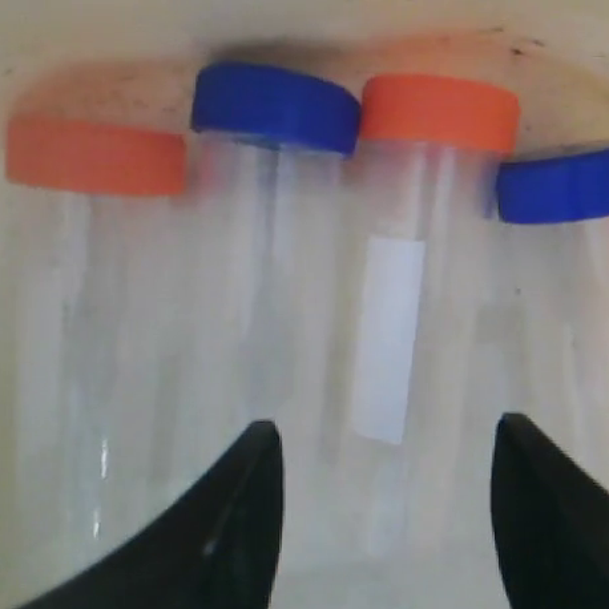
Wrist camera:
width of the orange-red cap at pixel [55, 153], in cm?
1.4 cm.
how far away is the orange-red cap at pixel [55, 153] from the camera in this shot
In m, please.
0.129 m.
